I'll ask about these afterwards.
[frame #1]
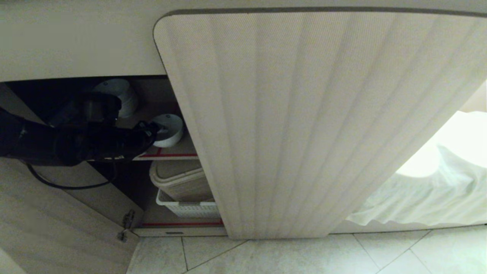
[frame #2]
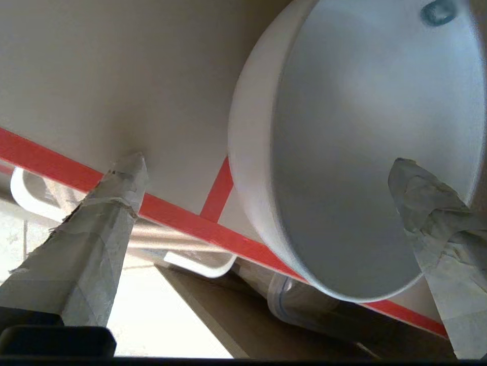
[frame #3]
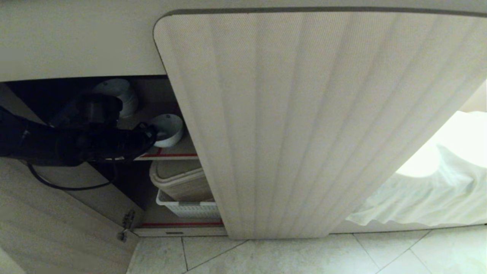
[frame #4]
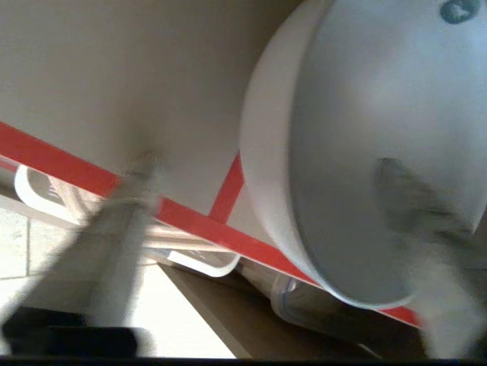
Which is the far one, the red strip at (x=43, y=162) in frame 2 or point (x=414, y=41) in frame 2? Point (x=414, y=41) in frame 2 is the farther one.
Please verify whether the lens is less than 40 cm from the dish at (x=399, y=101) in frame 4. Yes
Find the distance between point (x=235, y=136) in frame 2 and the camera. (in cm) Around 10.3 cm.
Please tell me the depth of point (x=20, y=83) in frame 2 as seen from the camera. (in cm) The camera is 10.3 cm from point (x=20, y=83) in frame 2.
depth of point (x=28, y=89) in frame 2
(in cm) About 10.5 cm from the camera.
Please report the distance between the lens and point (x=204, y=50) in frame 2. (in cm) Roughly 13.6 cm.
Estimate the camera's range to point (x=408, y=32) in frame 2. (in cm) That's 13.2 cm.
